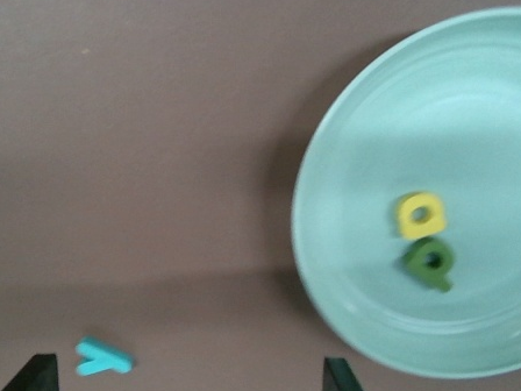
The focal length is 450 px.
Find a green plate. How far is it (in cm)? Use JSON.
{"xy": [501, 97], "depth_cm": 23.5}
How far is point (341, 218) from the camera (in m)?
0.25
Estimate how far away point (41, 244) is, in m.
0.26
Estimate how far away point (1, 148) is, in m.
0.25
